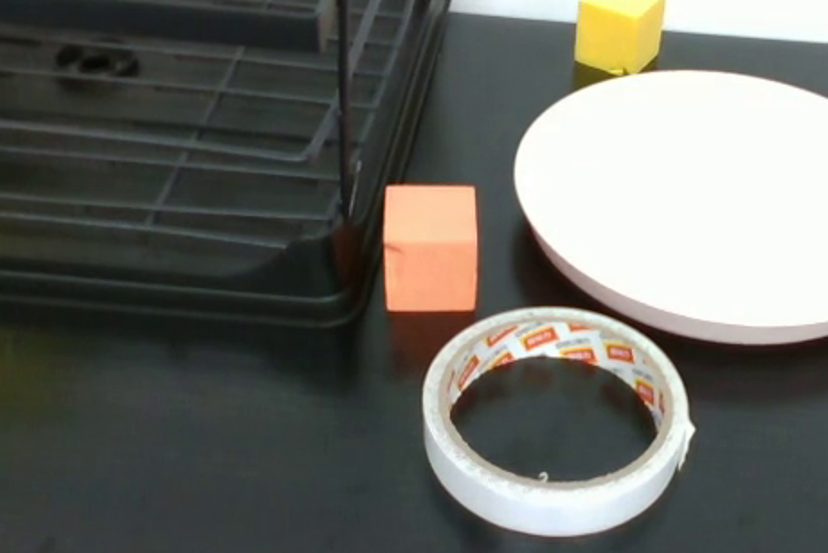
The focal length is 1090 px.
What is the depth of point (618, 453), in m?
0.398
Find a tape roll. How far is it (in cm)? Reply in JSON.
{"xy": [557, 442], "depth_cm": 39.9}
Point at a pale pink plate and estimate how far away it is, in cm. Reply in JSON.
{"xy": [728, 200], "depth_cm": 52.2}
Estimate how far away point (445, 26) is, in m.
0.634
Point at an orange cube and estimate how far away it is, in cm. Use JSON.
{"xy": [431, 249], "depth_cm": 42.3}
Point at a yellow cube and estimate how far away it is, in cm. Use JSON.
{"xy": [620, 24], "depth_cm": 59.2}
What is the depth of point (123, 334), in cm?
41.8
